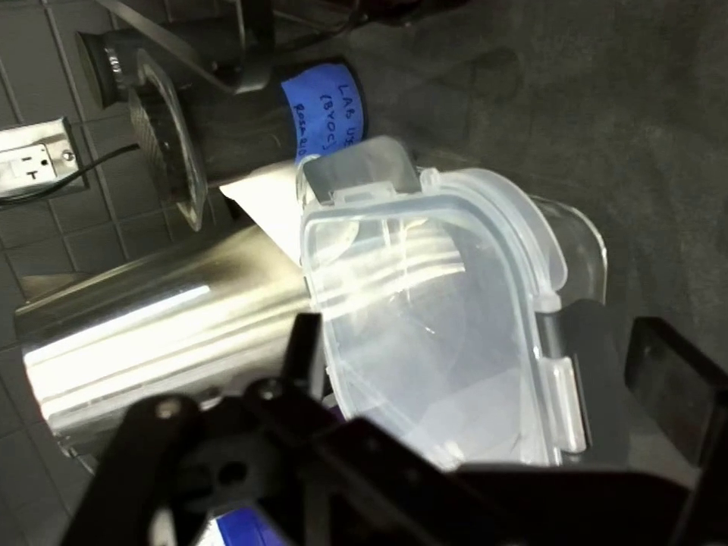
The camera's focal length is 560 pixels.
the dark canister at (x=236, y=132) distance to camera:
321 millimetres.
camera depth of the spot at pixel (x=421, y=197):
212 millimetres.
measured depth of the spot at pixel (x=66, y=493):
657 millimetres.
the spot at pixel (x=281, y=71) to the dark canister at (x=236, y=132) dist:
52 millimetres.
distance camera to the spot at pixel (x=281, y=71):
342 millimetres.
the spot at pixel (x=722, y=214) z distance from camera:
185 millimetres.
